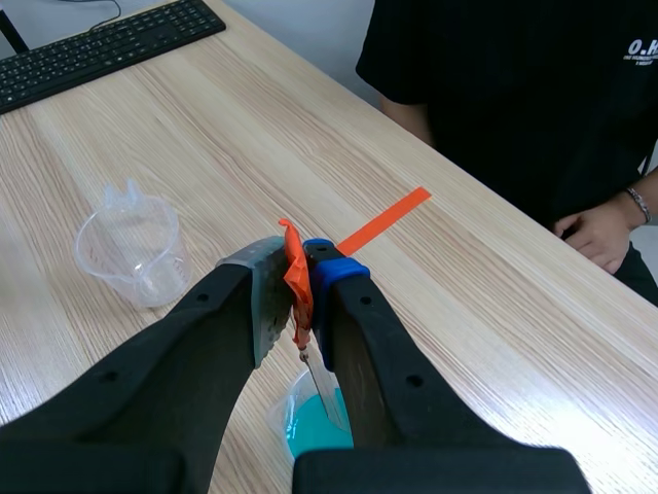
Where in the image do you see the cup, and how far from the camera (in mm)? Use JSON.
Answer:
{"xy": [134, 245], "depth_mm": 469}

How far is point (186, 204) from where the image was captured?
1.657 feet

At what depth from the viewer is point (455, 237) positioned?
47.4 cm

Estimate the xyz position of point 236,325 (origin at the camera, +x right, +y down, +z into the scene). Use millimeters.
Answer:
(-23, 19, 95)

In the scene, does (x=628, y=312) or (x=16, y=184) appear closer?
(x=628, y=312)

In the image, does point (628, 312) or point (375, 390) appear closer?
point (375, 390)

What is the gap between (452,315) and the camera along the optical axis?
42.0cm

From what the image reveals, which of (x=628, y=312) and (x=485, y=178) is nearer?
(x=628, y=312)

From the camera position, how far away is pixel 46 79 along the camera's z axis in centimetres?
62.6

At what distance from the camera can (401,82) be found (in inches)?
24.14

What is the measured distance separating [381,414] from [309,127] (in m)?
0.556

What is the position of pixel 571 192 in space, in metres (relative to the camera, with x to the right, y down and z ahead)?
(0.354, -0.078, 0.598)

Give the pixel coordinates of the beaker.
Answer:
[300, 431]

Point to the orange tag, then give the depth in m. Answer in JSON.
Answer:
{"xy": [296, 275], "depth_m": 0.110}

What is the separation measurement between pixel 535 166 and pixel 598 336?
0.873ft

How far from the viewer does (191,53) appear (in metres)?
0.687

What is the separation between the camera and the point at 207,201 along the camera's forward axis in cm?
50.7

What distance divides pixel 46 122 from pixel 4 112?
74 mm

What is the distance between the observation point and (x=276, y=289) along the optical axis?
0.385ft

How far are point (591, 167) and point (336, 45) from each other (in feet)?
1.978
